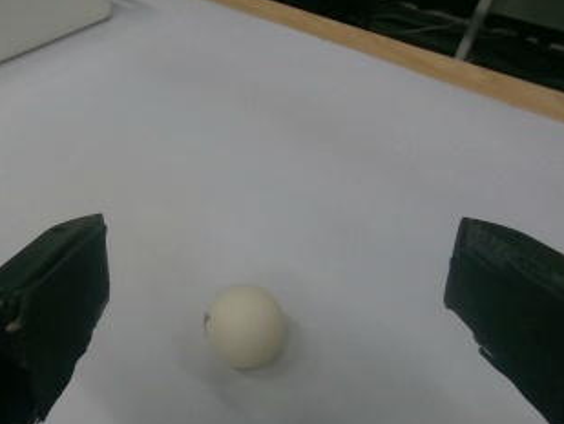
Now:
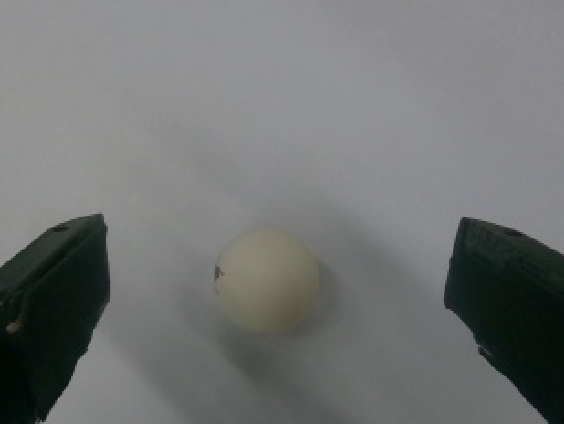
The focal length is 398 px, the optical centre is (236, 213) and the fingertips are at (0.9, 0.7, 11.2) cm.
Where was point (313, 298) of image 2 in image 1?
[285, 340]
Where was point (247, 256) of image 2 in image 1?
[232, 302]
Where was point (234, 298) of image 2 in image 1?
[220, 334]
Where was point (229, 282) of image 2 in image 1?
[216, 322]
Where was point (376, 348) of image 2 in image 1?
[343, 383]
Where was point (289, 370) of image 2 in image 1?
[267, 401]
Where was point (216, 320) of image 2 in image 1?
[201, 360]
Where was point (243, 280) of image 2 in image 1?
[229, 320]
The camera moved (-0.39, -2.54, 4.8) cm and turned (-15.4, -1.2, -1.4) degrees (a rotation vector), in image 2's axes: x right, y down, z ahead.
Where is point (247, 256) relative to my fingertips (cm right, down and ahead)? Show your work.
In image 1: (232, 302)
Lens distortion: small
Corrected for the turn = (232, 302) rotated by (15.4, 1.2, 1.4) degrees = (240, 194)
Parallax in y = 194 - 256 = -62 px
Pixels from centre = 194 - 213 = -19 px
Depth = (focal length × move down - pixels from centre × move ahead) / parallax = (398 × (-2.54) - (-19) × 4.8) / (-62) = (-1010.92 - (-91.2)) / (-62) = -919.72 / (-62) = 14.8 cm
Right of the camera = (x - centre x) × depth / focal length = (247 - 236) × 14.8 / 398 = 0.4 cm
Down from the camera = (y - centre y) × depth / focal length = (256 - 213) × 14.8 / 398 = 1.6 cm
Offset = (right, down, depth) - fingertips = (0.4, 1.6, 14.8) - (0.9, 0.7, 11.2) = (-0.5, 0.9, 3.6) cm
Is that point where the fingertips would close? no
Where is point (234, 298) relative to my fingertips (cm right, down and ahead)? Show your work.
In image 1: (220, 334)
Lens distortion: small
Corrected for the turn = (220, 334) rotated by (15.4, 1.2, 1.4) degrees = (227, 223)
Parallax in y = 223 - 298 = -75 px
Pixels from centre = 223 - 213 = 10 px
Depth = (focal length × move down - pixels from centre × move ahead) / parallax = (398 × (-2.54) - 10 × 4.8) / (-75) = (-1010.92 - 48) / (-75) = -1058.92 / (-75) = 14.1 cm
Right of the camera = (x - centre x) × depth / focal length = (234 - 236) × 14.1 / 398 = -0.1 cm
Down from the camera = (y - centre y) × depth / focal length = (298 - 213) × 14.1 / 398 = 3.0 cm
Offset = (right, down, depth) - fingertips = (-0.1, 3.0, 14.1) - (0.9, 0.7, 11.2) = (-1.0, 2.3, 2.9) cm
Is that point where the fingertips would close? no
